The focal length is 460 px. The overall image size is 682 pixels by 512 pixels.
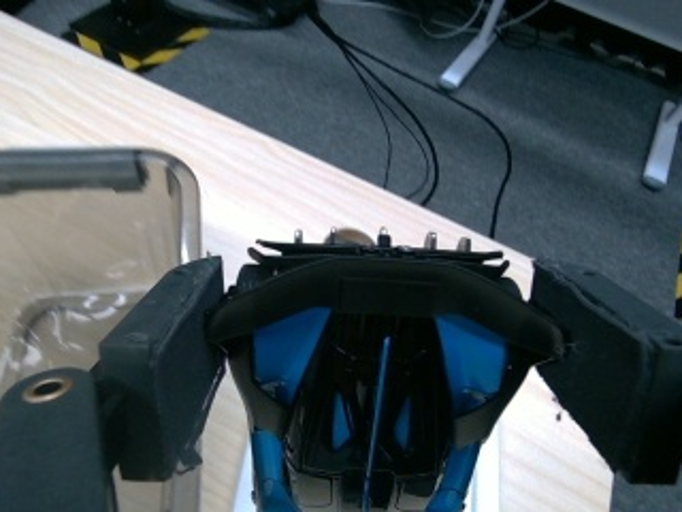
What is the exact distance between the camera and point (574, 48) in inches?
75.00

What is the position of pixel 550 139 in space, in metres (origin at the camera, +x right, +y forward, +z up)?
(0.698, 1.543, 0.387)

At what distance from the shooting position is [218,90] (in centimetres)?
145.8

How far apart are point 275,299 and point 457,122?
1571mm

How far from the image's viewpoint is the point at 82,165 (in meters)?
0.267

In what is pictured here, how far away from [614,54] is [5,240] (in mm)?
2159

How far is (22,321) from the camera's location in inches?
13.10

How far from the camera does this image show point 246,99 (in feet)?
4.771

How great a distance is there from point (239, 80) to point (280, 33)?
0.320 metres

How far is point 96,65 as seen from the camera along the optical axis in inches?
19.89

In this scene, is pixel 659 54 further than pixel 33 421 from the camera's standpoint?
Yes

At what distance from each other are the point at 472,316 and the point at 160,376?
0.049 metres

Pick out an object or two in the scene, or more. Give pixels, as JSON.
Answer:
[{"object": "black-and-blue gadget", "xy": [376, 374]}]

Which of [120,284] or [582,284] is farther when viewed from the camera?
[120,284]

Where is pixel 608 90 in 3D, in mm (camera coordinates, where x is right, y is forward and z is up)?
(1020, 1764, 630)

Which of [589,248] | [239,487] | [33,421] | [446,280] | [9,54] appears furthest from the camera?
[589,248]

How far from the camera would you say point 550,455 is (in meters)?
0.336

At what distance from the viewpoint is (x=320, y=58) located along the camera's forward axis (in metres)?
1.631
